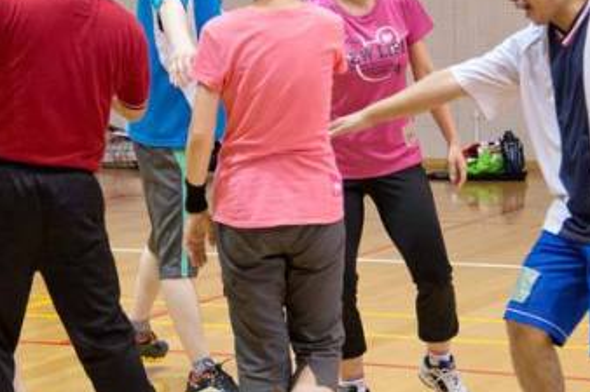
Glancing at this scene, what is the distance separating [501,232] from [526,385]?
6.04 meters

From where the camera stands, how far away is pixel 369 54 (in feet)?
19.8

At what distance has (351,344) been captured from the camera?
20.2ft

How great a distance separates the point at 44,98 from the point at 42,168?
0.20 meters

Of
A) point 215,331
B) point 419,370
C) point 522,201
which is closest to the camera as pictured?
point 419,370

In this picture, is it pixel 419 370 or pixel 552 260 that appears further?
pixel 419 370

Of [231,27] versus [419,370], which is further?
[419,370]

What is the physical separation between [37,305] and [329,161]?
4371 millimetres

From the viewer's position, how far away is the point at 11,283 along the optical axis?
504 cm

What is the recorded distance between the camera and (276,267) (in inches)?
193

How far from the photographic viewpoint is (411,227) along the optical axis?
608 cm

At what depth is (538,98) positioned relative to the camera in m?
5.22

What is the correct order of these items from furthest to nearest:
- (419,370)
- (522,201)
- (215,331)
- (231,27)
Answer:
(522,201) → (215,331) → (419,370) → (231,27)

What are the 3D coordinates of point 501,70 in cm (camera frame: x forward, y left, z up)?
(529, -64, 39)

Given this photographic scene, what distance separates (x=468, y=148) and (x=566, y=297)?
30.7 feet

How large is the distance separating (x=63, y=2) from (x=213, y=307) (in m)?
4.02

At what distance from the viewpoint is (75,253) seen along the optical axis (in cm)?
506

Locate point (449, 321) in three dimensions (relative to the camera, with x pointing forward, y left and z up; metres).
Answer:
(6.19, -0.55, -0.45)

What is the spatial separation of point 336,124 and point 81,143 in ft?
2.73

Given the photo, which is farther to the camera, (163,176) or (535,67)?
(163,176)

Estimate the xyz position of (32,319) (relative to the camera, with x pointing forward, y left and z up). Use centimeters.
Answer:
(862, 131, -62)

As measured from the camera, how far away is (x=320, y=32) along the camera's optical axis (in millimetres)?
4909

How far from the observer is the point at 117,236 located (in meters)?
11.6
